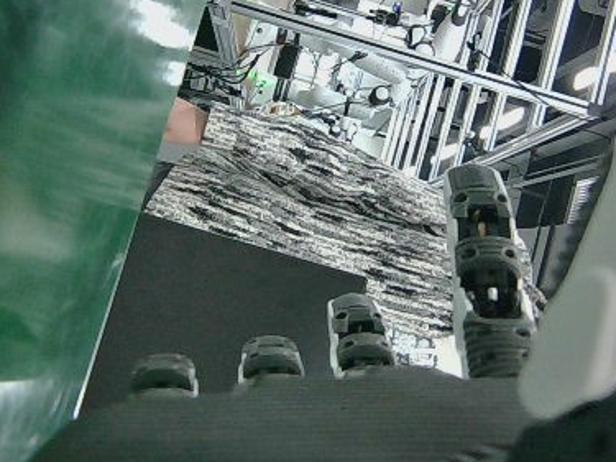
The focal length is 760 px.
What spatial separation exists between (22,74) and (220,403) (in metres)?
0.067

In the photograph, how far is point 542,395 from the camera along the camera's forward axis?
0.085 metres

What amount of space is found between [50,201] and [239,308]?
1.636 feet

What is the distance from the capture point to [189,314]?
66.3 cm

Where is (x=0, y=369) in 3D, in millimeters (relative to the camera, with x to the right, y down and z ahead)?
(-68, 30, 171)

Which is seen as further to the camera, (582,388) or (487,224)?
(487,224)

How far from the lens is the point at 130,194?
9.76 inches

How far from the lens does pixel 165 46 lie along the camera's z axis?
0.746ft

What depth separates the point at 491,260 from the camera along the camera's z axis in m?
0.190

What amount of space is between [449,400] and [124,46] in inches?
4.82

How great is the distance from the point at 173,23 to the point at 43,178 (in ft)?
0.289

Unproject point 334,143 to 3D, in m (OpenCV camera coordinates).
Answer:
(0.032, -0.107, 0.934)

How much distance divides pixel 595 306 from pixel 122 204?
0.185m

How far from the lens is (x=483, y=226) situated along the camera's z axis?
20.0 centimetres

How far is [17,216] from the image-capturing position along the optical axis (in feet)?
0.490

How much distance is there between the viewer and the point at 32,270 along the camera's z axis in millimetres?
169

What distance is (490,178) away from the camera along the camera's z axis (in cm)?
20.7

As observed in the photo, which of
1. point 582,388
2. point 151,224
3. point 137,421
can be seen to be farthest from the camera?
point 151,224

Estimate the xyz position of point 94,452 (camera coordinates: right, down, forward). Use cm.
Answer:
(-2.7, 2.8, 9.8)

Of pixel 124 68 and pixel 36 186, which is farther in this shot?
pixel 124 68

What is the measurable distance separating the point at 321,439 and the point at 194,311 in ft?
1.892

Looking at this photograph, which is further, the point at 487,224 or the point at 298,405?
the point at 487,224

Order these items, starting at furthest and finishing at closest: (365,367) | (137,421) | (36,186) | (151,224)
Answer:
(151,224)
(365,367)
(36,186)
(137,421)
